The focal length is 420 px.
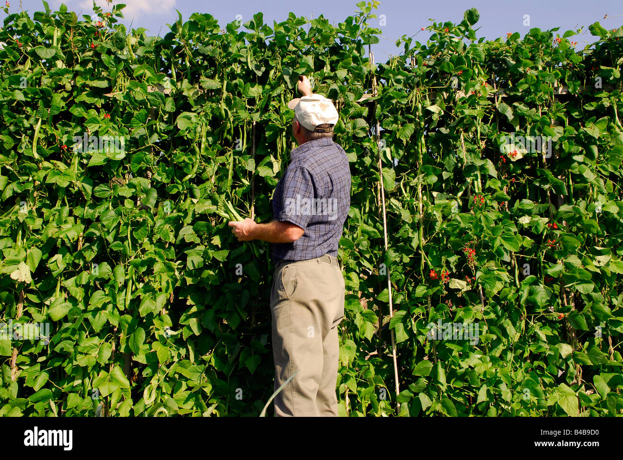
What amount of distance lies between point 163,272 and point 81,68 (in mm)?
1279

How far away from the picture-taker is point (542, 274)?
2.51 meters

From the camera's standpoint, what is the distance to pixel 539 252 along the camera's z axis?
2518 millimetres

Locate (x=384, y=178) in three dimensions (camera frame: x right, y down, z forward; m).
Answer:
(0.43, -0.31, 2.47)

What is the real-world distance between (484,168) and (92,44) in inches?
95.2

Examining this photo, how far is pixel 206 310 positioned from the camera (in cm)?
241

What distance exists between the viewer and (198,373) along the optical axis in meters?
2.38

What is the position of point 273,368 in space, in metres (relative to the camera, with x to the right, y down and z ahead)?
(-0.22, 0.80, 2.43)

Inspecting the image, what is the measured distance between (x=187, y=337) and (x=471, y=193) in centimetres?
187

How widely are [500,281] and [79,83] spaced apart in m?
2.70

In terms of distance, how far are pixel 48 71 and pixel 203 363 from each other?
191 centimetres

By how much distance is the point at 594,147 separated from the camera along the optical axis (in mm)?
2506

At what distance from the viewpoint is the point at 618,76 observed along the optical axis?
2.50m

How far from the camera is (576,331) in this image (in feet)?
8.52

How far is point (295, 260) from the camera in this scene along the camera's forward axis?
2.07m

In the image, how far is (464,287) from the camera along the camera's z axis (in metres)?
2.42

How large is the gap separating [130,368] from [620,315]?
9.80 ft

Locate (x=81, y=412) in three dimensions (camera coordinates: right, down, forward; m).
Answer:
(-1.30, 1.03, 2.35)
